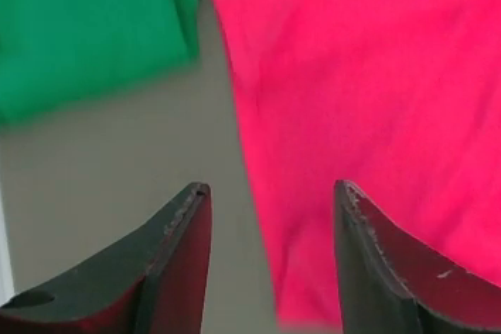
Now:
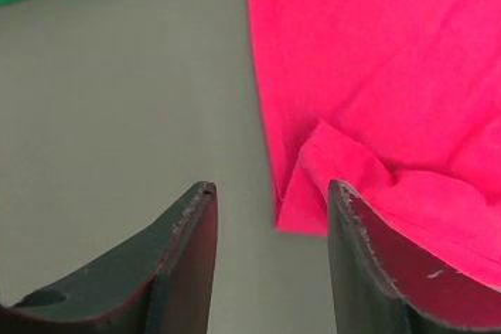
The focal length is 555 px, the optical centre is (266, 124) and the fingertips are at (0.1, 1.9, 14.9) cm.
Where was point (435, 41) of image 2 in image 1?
[410, 131]
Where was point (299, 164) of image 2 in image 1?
[291, 258]
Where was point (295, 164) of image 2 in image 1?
[289, 256]
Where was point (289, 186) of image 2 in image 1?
[286, 276]
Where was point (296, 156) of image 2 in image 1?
[290, 248]
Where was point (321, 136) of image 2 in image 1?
[310, 230]
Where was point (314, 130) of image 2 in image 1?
[304, 226]
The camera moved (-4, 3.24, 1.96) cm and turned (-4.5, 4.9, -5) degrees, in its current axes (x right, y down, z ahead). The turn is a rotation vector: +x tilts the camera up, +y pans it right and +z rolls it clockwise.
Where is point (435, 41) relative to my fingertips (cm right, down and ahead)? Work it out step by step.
Same point in image 1: (410, 131)
Lens distortion: small
Corrected for the turn = (410, 131) rotated by (4.5, -4.9, 5) degrees = (361, 98)
Disparity in x = 361 - 435 = -74 px
Pixels from centre = 361 - 266 = 95 px
Depth = (focal length * move right - pixels from centre * move ahead) / disparity = (555 * (-4) - 95 * 1.96) / (-74) = (-2220 - 186.2) / (-74) = -2406.2 / (-74) = 32.5 cm
Right of the camera = (x - centre x) * depth / focal length = (435 - 266) * 32.5 / 555 = 9.9 cm
Down from the camera = (y - centre y) * depth / focal length = (41 - 124) * 32.5 / 555 = -4.9 cm
From the fingertips = (right, down, depth) - fingertips = (9.9, -4.9, 32.5) - (0.1, 1.9, 14.9) = (9.8, -6.8, 17.6) cm
Between the fingers? no
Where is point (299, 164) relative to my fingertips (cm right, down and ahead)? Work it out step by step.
Same point in image 1: (291, 258)
Lens distortion: small
Corrected for the turn = (291, 258) rotated by (4.5, -4.9, 5) degrees = (234, 212)
Disparity in x = 234 - 299 = -65 px
Pixels from centre = 234 - 266 = -32 px
Depth = (focal length * move right - pixels from centre * move ahead) / disparity = (555 * (-4) - (-32) * 1.96) / (-65) = (-2220 - (-62.72)) / (-65) = -2157.28 / (-65) = 33.2 cm
Right of the camera = (x - centre x) * depth / focal length = (299 - 266) * 33.2 / 555 = 2.0 cm
Down from the camera = (y - centre y) * depth / focal length = (164 - 124) * 33.2 / 555 = 2.4 cm
From the fingertips = (right, down, depth) - fingertips = (2.0, 2.4, 33.2) - (0.1, 1.9, 14.9) = (1.9, 0.5, 18.3) cm
Between the fingers? no
